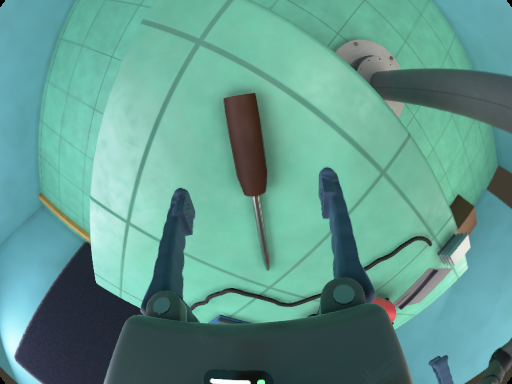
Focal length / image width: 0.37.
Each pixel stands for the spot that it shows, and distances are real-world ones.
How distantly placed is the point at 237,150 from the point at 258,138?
1.05 inches

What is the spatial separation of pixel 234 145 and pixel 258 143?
0.03 m

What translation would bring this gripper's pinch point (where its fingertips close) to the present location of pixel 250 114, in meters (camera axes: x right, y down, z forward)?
(-0.004, -0.081, 0.010)

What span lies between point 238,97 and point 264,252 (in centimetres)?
22.6

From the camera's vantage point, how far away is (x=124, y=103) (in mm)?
190

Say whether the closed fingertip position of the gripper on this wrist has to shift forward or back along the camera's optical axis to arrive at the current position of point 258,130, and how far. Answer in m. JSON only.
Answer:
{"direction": "forward", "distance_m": 0.023}

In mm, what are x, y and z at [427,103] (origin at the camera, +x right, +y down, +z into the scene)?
(593, -306, 415)

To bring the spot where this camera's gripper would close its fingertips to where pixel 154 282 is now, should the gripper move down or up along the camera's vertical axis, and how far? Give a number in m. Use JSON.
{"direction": "down", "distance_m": 0.047}

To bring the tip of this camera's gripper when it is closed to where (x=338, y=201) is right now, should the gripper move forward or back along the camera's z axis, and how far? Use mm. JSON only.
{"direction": "back", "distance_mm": 55}

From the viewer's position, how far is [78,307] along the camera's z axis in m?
0.82

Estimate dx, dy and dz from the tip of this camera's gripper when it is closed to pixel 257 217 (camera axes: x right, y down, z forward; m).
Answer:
(0.004, 0.035, 0.082)

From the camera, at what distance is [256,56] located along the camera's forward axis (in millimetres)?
173

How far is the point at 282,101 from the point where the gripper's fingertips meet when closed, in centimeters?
11.0

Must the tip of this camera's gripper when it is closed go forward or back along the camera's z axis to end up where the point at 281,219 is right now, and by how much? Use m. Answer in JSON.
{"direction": "forward", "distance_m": 0.097}

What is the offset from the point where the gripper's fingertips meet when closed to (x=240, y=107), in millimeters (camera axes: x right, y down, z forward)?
(-14, -86, 4)

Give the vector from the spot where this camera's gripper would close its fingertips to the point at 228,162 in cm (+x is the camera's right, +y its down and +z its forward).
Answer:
(-3.2, -3.7, 5.6)

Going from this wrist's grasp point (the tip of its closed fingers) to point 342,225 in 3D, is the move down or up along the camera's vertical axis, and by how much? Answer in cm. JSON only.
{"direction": "down", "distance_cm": 1.9}

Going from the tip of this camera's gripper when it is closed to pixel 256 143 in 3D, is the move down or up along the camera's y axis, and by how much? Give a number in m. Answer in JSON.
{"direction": "up", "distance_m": 0.053}

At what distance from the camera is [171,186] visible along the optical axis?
0.25 metres

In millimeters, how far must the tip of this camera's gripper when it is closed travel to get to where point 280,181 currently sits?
78
